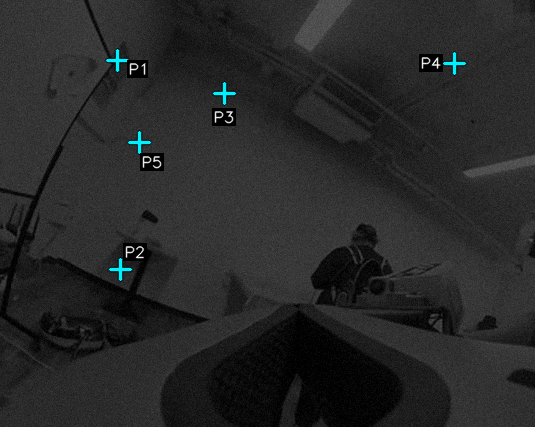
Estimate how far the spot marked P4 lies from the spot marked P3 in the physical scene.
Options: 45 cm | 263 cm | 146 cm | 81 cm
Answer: 263 cm
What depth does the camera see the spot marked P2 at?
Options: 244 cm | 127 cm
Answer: 244 cm
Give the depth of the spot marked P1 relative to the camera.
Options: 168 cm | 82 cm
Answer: 168 cm
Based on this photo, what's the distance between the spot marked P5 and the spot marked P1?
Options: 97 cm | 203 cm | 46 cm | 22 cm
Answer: 97 cm
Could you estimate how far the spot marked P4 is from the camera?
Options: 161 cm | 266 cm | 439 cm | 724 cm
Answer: 161 cm
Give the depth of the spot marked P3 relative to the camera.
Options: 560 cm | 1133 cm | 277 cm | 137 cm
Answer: 277 cm
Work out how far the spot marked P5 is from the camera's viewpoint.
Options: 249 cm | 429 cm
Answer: 249 cm
